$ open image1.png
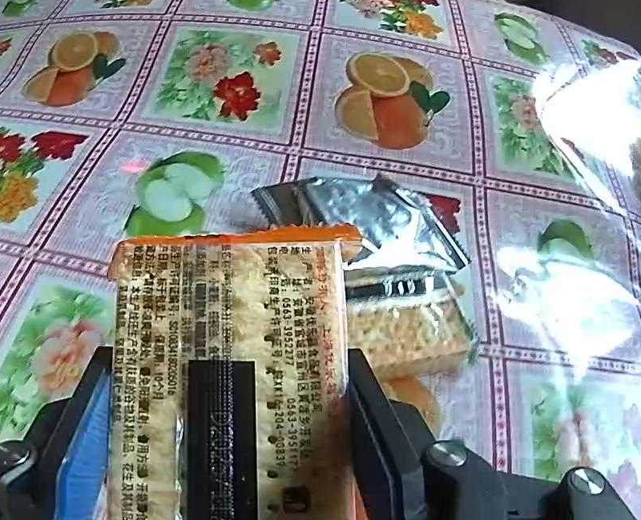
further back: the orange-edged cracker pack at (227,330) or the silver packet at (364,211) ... The silver packet
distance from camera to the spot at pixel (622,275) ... 28.9 cm
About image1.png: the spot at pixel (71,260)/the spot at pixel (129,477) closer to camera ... The spot at pixel (129,477)
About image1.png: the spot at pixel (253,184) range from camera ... 28.4 cm
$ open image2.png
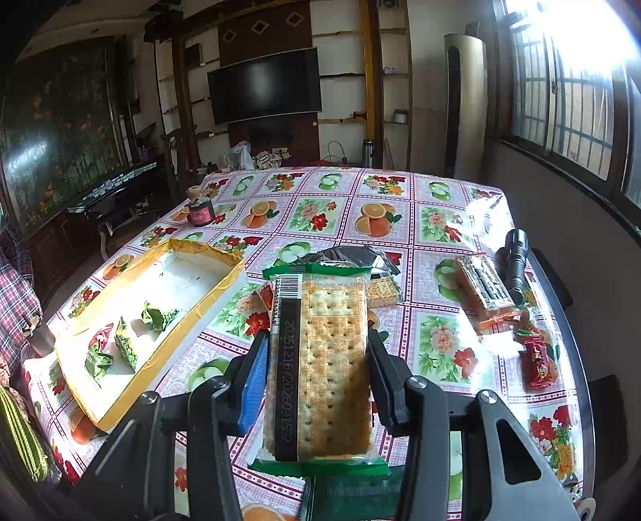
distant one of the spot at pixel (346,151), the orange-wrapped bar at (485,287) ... The spot at pixel (346,151)
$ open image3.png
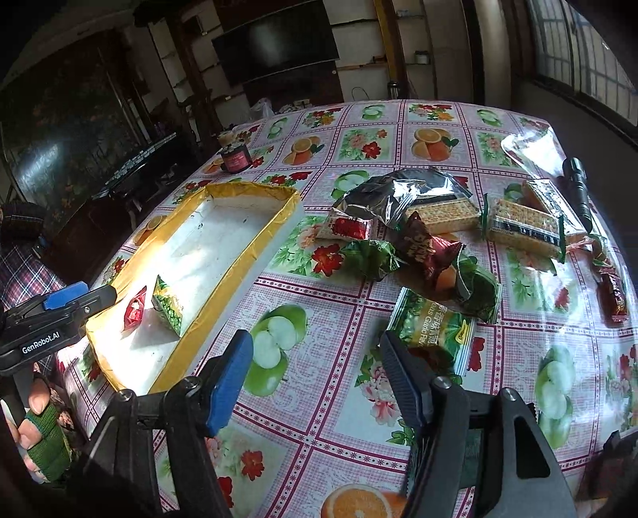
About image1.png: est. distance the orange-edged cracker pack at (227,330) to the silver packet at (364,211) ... 15.6 cm
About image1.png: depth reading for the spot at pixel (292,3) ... 37.4 cm
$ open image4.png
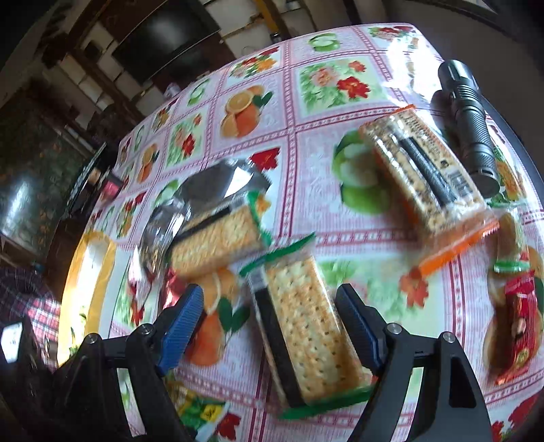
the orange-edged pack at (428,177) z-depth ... 10.2 cm
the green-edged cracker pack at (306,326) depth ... 10.4 cm
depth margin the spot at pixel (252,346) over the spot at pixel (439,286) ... 3.5 cm
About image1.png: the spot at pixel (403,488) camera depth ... 7.5 cm
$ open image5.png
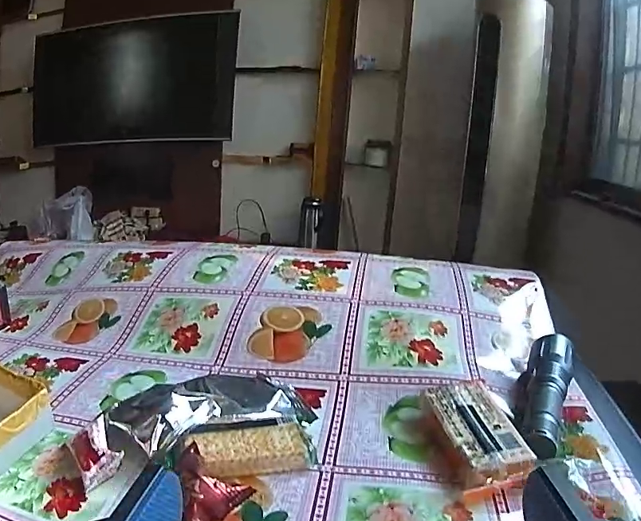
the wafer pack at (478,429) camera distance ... 33.7 cm
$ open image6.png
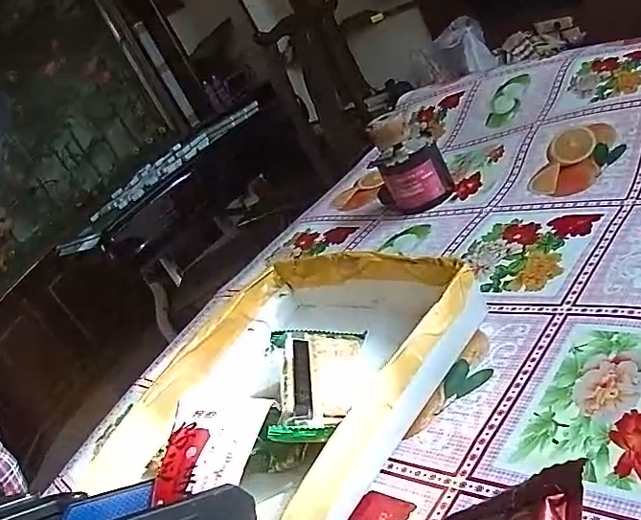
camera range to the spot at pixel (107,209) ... 214.0 cm
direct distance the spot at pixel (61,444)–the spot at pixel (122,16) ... 239.9 cm
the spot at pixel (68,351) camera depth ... 285.5 cm
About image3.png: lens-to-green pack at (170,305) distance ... 21.8 cm
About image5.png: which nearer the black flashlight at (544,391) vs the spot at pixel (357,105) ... The black flashlight at (544,391)
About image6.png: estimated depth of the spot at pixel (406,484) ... 26.1 cm
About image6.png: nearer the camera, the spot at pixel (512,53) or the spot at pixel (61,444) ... The spot at pixel (512,53)
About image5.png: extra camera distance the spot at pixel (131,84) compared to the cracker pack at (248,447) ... 202.8 cm
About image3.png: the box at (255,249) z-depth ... 23.2 cm
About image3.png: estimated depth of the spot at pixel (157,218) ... 42.6 cm
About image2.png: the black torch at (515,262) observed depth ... 28.5 cm
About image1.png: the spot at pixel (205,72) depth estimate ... 33.3 cm
